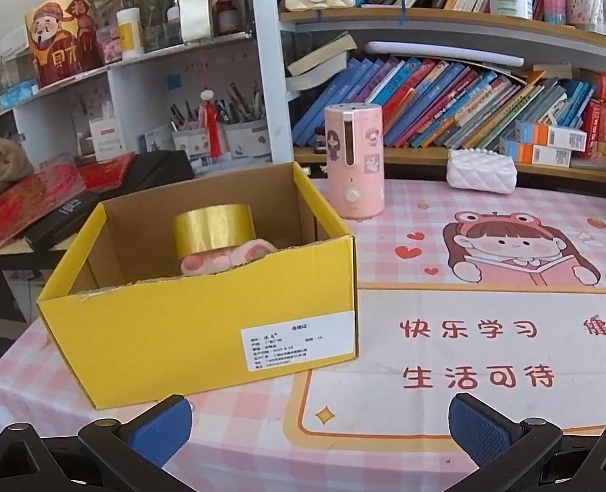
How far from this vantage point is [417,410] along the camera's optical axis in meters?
0.28

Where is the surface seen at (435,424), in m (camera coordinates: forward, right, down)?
(0.263, 0.098, 0.129)

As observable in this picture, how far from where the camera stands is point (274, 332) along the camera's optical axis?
0.30m

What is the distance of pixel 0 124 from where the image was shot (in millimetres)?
1045

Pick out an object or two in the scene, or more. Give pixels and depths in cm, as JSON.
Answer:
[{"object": "yellow box", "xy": [196, 328], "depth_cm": 28.4}]

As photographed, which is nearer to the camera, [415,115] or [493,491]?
[493,491]

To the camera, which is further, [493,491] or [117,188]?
[117,188]

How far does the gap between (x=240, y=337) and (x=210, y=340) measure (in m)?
0.02

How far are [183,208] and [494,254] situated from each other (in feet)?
1.27

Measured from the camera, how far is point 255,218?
483 millimetres

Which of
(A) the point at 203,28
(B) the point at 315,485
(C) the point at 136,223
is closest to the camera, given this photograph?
(B) the point at 315,485

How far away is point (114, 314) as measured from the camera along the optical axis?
26.4cm

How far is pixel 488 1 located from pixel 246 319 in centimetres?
75.0

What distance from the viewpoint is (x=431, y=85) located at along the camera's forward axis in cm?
73.4

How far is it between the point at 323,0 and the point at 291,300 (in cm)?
59.5

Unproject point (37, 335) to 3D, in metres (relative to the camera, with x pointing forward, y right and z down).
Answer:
(0.410, -0.332, 0.098)

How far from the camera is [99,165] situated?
0.84m

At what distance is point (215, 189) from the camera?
0.46 m
